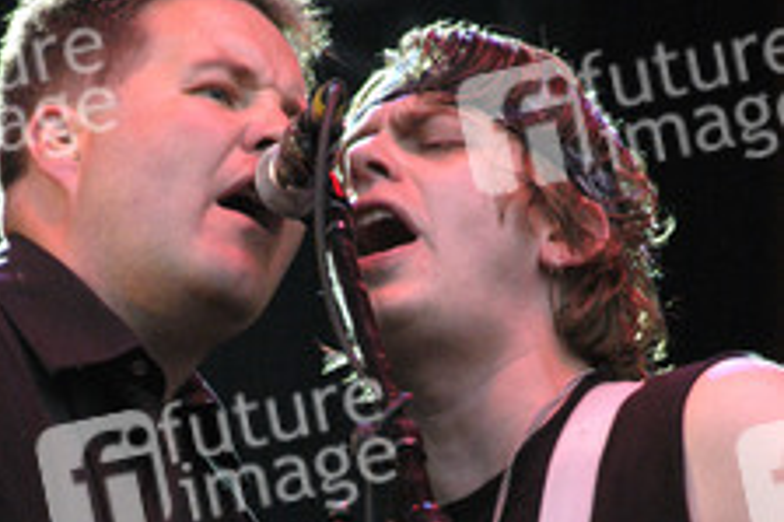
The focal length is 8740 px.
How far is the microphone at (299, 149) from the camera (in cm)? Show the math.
Edge pixels: (334, 79), (274, 215)
Real size across the line of sight: about 10.0 cm
Apparent size = sqrt((334 - 274)^2 + (215 - 79)^2) = 149 px
Distance from the camera = focal length * real size / apparent size = 8740 * 10.0 / 149 = 586.6 cm
